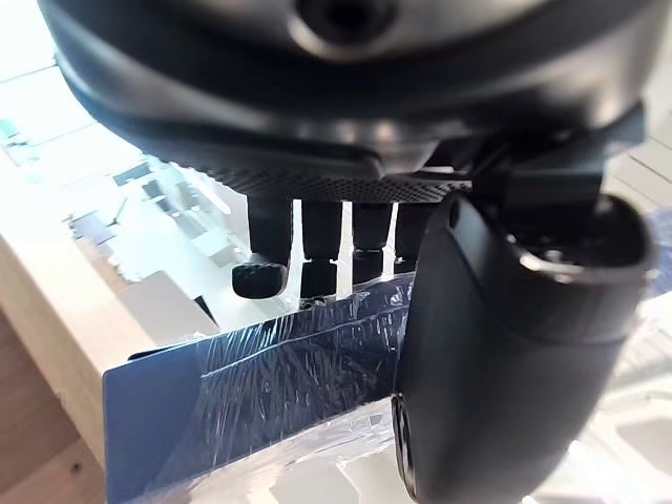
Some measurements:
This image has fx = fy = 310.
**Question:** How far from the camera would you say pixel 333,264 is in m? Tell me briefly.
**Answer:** Looking through the camera, pixel 333,264 is about 0.151 meters away.

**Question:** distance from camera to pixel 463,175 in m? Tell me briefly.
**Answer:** The depth of pixel 463,175 is 0.067 meters.

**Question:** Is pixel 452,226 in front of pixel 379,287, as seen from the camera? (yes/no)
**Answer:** yes

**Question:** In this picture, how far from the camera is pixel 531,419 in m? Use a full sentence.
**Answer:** From the look of it, pixel 531,419 is 0.049 meters from the camera.

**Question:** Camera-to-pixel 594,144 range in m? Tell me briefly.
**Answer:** In camera coordinates, pixel 594,144 has a depth of 0.046 meters.

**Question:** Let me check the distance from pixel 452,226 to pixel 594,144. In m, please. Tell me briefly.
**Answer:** From pixel 452,226 to pixel 594,144 it is 0.023 meters.

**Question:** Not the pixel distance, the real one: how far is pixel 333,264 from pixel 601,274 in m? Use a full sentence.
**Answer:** The direct distance between pixel 333,264 and pixel 601,274 works out to 0.118 meters.

